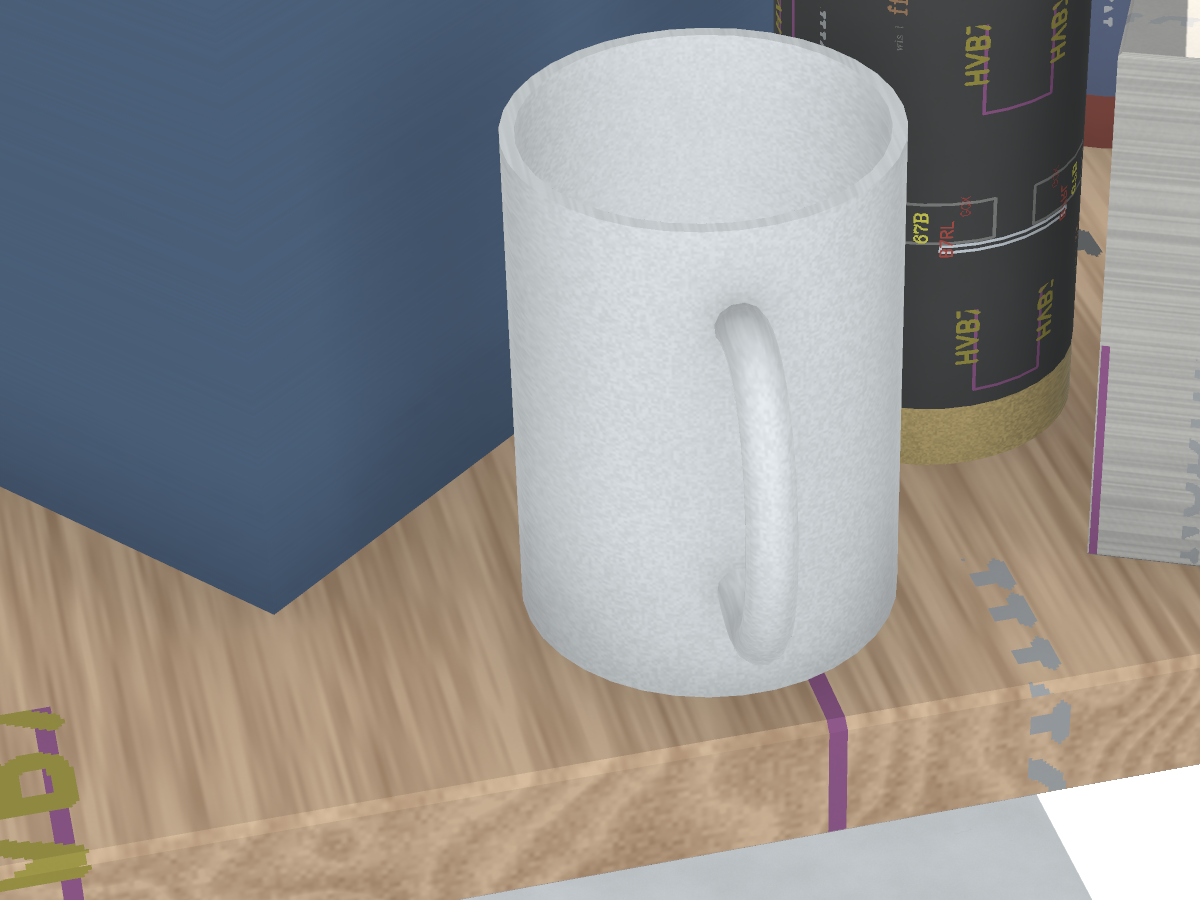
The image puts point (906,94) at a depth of 73.6 cm.
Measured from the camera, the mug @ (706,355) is 67.7 cm away.
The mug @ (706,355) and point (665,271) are 2.0 cm apart.
